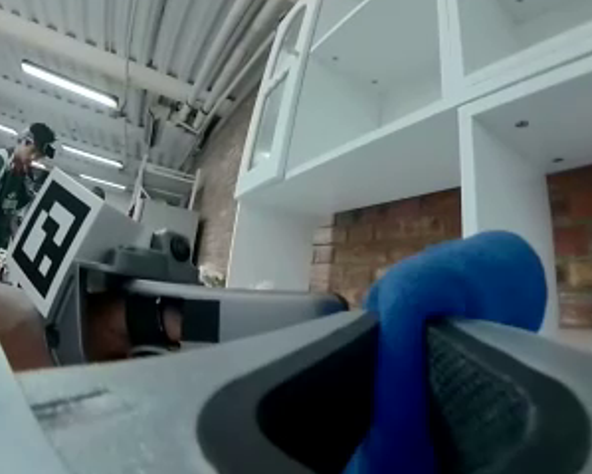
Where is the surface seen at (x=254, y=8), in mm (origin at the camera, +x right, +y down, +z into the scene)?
(-378, -1445, 1680)

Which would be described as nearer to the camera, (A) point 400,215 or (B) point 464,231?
(B) point 464,231

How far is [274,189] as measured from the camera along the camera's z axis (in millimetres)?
698

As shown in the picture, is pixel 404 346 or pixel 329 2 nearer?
pixel 404 346

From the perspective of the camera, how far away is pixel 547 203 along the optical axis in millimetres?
322

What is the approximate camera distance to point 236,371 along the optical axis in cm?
7.5

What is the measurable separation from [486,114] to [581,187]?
1.012ft

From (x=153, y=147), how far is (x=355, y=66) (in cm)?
462.3

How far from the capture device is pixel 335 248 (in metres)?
0.980

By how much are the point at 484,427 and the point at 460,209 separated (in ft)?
1.920

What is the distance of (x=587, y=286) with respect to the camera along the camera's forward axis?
1.079 feet

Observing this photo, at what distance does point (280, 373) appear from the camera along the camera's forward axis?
0.248ft

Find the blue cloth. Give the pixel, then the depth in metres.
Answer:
(452, 288), 0.102 metres

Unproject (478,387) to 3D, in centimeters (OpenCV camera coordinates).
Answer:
(4.5, 4.4, 7.1)

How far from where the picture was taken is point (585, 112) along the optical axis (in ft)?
0.561

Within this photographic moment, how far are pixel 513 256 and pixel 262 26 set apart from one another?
6.837ft

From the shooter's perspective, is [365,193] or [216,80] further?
[216,80]

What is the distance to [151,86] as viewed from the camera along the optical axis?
3.003 m
